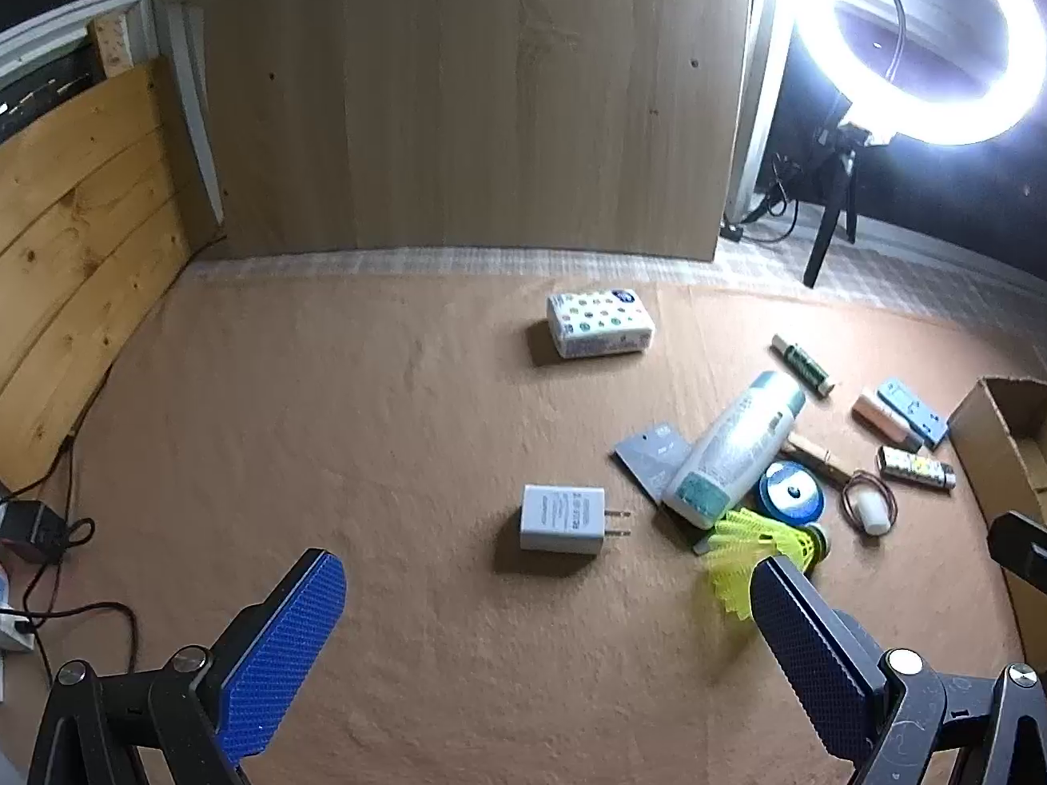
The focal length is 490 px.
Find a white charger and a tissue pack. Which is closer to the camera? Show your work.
White charger: pixel (563, 518), depth ≈ 26.5 cm
Tissue pack: pixel (599, 322), depth ≈ 36.3 cm
Depths: 26.5 < 36.3
Closer: white charger
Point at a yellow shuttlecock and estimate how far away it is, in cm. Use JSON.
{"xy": [778, 535], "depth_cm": 23.9}
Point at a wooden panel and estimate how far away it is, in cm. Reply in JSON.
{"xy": [467, 65], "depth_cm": 36.1}
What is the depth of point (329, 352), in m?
0.375
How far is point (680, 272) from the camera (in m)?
0.468
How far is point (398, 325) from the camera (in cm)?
39.7
